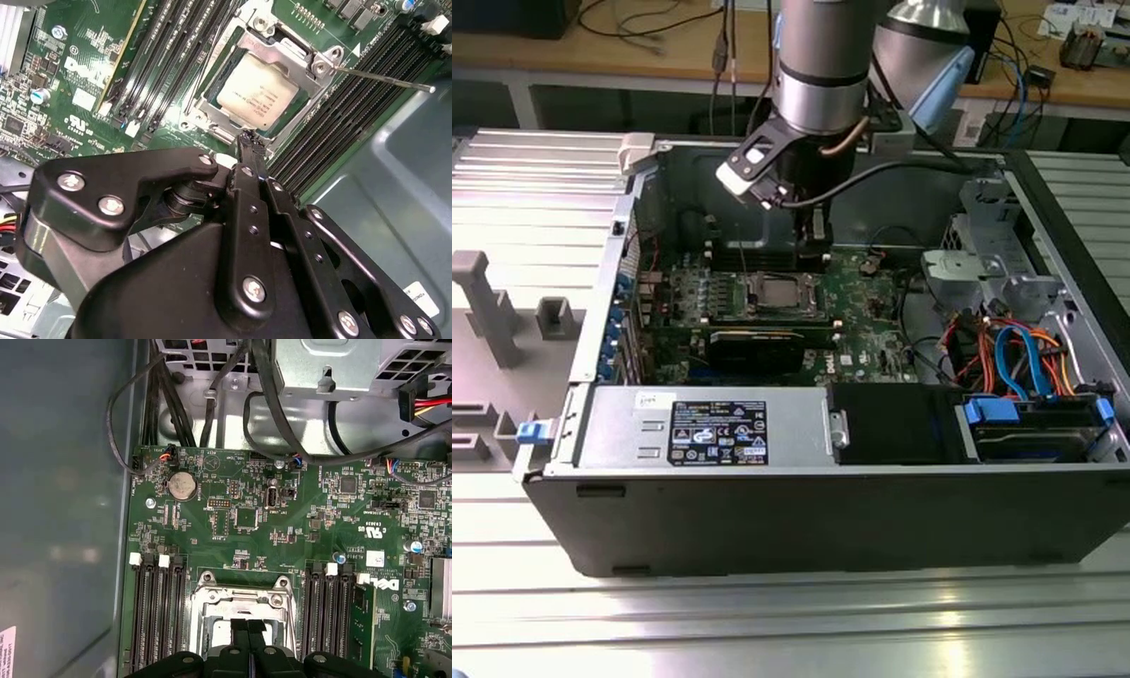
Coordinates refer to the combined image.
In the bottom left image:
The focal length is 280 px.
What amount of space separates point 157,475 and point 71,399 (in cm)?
8.4

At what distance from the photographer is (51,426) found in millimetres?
123

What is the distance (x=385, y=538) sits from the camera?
0.204 metres

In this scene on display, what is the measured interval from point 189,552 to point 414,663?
0.564 feet

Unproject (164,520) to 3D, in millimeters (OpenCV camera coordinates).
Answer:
(-46, 6, 210)

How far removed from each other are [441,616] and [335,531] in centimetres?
9.0

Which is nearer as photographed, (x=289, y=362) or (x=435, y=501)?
(x=289, y=362)

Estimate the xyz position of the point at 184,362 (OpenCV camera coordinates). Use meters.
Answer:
(-0.031, -0.113, 0.208)

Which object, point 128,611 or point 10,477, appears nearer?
point 10,477

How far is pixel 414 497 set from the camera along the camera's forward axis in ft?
0.672

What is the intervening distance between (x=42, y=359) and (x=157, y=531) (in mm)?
125

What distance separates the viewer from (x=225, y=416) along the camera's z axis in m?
0.226

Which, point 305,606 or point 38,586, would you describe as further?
point 305,606

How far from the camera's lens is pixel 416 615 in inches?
7.93

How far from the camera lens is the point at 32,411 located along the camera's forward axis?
0.365 feet

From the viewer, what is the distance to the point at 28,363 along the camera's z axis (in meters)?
0.108

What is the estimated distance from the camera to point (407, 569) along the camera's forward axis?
0.662 ft

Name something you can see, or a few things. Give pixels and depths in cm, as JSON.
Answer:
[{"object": "green motherboard", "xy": [297, 530], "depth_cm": 20.7}]
